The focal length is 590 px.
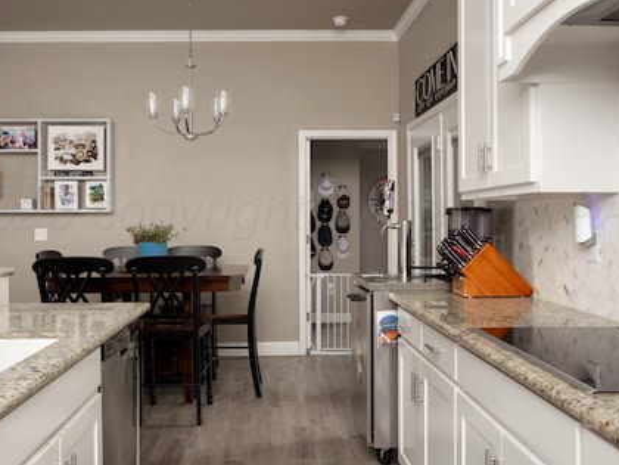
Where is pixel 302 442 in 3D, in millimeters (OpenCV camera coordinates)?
(-39, 1160, 3303)

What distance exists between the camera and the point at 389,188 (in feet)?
11.2

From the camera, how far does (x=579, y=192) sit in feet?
6.58

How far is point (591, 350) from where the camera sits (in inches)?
61.2

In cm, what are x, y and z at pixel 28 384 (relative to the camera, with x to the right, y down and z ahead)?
(-60, 33, 126)

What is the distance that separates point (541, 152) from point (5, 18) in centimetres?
461

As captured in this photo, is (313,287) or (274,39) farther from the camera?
(313,287)

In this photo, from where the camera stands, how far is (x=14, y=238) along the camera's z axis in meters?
5.23

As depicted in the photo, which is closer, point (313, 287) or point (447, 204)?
point (447, 204)

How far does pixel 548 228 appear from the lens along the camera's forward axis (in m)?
2.51

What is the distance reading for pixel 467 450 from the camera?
181 centimetres

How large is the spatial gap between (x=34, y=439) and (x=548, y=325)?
152cm

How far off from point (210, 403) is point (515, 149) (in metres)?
2.73

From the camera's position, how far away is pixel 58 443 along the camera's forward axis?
5.03 ft

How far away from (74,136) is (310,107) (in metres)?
2.14

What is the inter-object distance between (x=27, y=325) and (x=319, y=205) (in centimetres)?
570

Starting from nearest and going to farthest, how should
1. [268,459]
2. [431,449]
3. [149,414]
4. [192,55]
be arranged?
[431,449] → [268,459] → [149,414] → [192,55]

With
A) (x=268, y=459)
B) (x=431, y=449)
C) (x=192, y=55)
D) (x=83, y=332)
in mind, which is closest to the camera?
(x=83, y=332)

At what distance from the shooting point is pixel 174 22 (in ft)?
16.4

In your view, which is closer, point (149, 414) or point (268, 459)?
point (268, 459)

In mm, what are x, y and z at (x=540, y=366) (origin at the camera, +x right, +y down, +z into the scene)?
(529, 307, 1377)

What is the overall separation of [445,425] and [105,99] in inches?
172

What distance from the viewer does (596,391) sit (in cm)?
117
